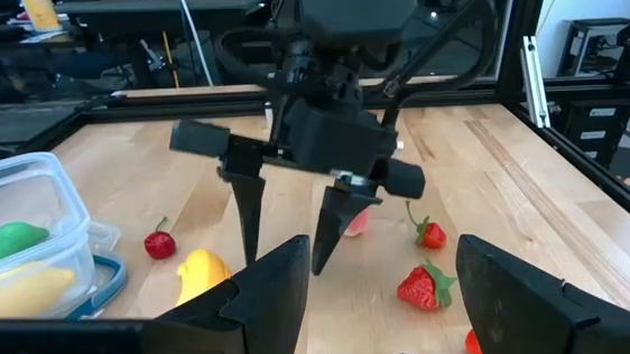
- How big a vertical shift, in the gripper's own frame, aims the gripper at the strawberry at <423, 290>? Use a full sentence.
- The vertical component of the strawberry at <423, 290>'s offset from the gripper axis, in the wrist image, is 4.2 in down.
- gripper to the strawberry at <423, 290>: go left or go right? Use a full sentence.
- In the photo, the strawberry at <423, 290> is found to the right of the gripper.
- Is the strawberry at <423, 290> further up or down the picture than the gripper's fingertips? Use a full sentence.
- In the picture, the strawberry at <423, 290> appears further down.
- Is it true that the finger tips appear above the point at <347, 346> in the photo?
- Yes.
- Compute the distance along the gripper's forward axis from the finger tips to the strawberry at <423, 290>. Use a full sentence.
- To be level with the strawberry at <423, 290>, the gripper must still advance 5.2 in.
